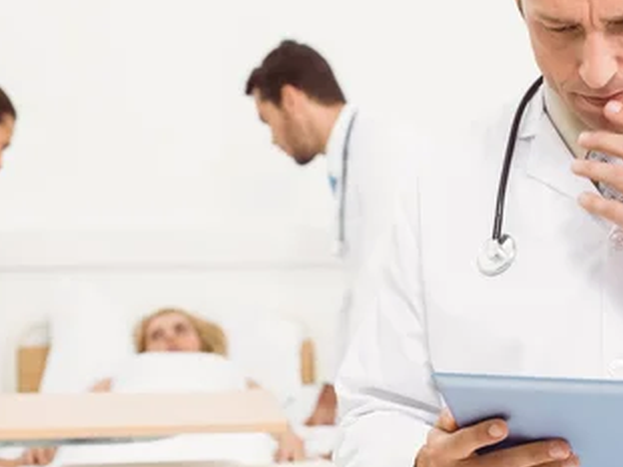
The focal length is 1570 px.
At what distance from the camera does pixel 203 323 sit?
12.5 ft

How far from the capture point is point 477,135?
1445 millimetres

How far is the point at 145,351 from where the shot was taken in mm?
3814

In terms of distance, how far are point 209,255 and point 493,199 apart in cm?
250

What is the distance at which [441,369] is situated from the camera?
1.34m

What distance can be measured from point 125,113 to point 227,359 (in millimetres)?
657

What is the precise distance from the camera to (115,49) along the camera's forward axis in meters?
3.85

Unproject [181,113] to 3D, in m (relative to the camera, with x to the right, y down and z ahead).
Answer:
(-0.32, -0.30, 3.87)

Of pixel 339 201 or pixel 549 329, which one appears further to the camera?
pixel 339 201

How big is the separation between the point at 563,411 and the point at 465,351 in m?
0.21

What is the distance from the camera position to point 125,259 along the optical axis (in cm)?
384

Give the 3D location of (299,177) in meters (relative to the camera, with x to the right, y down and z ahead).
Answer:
(-0.03, -0.14, 3.88)

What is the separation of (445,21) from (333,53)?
0.30 meters

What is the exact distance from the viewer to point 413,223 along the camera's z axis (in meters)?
1.41

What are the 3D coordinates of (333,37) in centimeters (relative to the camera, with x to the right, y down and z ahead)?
(5, -49, 388)

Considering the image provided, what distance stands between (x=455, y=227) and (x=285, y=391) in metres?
2.44

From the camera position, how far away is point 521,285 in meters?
1.33

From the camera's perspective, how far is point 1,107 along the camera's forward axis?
3.63m

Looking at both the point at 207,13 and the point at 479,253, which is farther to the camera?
the point at 207,13

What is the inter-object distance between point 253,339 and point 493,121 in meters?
2.44

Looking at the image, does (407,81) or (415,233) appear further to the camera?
(407,81)
